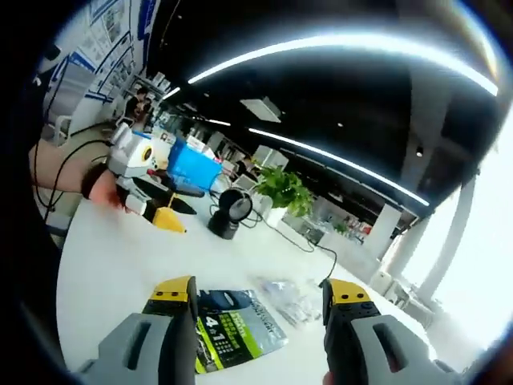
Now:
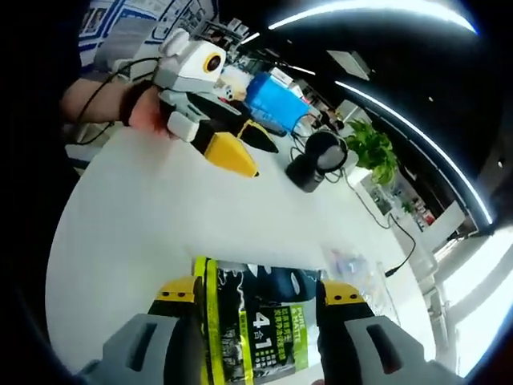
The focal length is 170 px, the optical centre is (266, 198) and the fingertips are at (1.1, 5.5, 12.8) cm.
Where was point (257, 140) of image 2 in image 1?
[181, 208]
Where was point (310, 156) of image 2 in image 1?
[223, 210]
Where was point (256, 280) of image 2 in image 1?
[200, 298]
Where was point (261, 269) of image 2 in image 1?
[202, 292]
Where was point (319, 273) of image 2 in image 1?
[247, 292]
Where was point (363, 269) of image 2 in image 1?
[291, 285]
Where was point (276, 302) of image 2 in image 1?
[218, 310]
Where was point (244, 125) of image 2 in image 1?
[171, 198]
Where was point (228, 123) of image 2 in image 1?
[162, 199]
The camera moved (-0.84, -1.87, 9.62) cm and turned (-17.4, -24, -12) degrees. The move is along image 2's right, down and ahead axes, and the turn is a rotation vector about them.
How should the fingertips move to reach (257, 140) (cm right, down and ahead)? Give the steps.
In image 1: (181, 208)
Lens distortion: small
Without the rotation = (181, 208) rotated by (17.4, 24, 12) degrees = (262, 147)
Disparity in y = 147 − 140 = 7 px, too small to triangulate
Estimated depth ≈ 21.0 cm
Right of the camera ≈ -1.2 cm
Down from the camera ≈ -7.4 cm
Offset = (right, down, depth) − fingertips = (-1.2, -7.4, 21.0) − (1.1, 5.5, 12.8) = (-2.3, -12.9, 8.2) cm
If I closed now, would that point be between the fingertips? no
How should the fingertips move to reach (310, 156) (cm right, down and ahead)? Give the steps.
In image 1: (223, 210)
Lens distortion: too large to triangulate
Estimated depth ≈ 32.9 cm
Right of the camera ≈ 8.9 cm
Down from the camera ≈ -8.5 cm
Offset = (right, down, depth) − fingertips = (8.9, -8.5, 32.9) − (1.1, 5.5, 12.8) = (7.8, -14.0, 20.1) cm
If I closed now, would that point be between the fingertips? no
